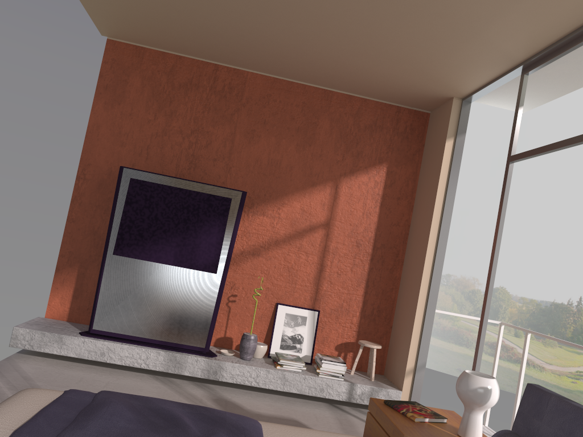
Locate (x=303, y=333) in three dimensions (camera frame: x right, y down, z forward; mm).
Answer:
(120, 1182, 5202)

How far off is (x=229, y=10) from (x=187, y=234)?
200 centimetres

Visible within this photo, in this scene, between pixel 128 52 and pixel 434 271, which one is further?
pixel 128 52

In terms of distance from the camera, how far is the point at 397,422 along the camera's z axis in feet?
9.00

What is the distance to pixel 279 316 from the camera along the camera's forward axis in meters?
5.20

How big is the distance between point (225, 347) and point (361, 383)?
55.8 inches

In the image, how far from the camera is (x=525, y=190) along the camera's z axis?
66.6 ft

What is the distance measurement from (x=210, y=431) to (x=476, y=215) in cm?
2080

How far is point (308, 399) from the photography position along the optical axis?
4.87 m

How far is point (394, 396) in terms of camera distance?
476 cm

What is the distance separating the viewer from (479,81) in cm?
447

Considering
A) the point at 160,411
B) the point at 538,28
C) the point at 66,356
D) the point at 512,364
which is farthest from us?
the point at 512,364

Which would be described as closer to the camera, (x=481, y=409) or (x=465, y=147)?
(x=481, y=409)

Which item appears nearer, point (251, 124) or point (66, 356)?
point (66, 356)

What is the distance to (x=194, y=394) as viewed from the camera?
436 centimetres

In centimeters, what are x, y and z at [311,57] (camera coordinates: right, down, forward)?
(18, -149, 465)

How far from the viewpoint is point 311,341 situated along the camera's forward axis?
5.20 m

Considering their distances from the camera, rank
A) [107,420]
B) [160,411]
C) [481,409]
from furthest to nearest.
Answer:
1. [481,409]
2. [160,411]
3. [107,420]

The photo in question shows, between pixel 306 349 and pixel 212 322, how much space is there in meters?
1.07

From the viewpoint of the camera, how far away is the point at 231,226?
481cm

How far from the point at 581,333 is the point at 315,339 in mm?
17149

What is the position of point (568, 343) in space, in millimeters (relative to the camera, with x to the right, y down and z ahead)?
(2163, 976, 3943)

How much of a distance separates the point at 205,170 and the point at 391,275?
2254 millimetres
